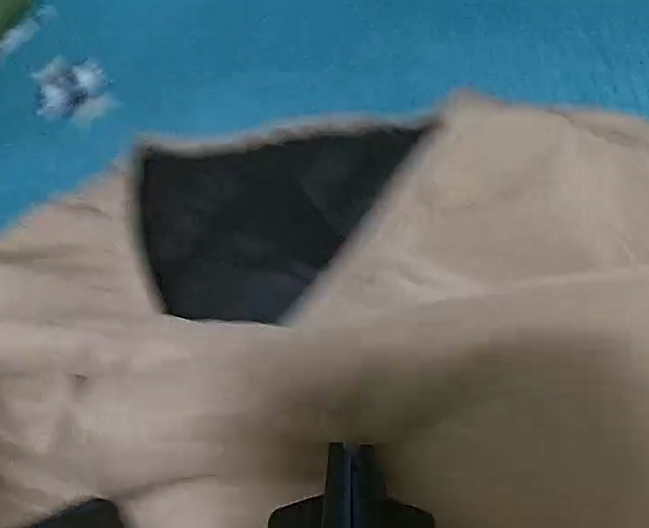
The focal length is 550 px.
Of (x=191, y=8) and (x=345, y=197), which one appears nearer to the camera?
(x=345, y=197)

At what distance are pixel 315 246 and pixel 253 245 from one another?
26mm

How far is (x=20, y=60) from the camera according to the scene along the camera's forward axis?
0.53m

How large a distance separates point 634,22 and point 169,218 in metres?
0.25

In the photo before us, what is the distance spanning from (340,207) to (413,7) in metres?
0.17

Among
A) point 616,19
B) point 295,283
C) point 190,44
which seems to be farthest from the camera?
point 190,44

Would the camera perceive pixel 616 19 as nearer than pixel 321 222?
No

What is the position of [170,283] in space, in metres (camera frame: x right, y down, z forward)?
(-0.060, 0.007, 0.210)

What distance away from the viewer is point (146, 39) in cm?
40.2

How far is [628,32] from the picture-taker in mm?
234

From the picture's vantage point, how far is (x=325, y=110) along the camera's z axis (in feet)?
0.84

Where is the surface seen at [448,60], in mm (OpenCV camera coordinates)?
(60, -102, 256)

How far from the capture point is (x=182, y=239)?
0.22m

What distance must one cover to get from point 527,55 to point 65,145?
28.4cm

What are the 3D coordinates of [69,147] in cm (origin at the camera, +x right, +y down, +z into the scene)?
(-16.6, -8.0, 33.0)

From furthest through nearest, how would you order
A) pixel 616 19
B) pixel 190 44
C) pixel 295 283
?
1. pixel 190 44
2. pixel 616 19
3. pixel 295 283

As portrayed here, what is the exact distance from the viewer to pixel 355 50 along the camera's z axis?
286mm

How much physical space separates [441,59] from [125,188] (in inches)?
6.61

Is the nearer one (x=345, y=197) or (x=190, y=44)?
(x=345, y=197)

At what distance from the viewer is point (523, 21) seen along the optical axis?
26.1cm

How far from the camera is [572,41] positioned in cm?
24.0

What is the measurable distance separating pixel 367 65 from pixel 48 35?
0.47m

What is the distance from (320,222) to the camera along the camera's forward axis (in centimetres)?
20.6
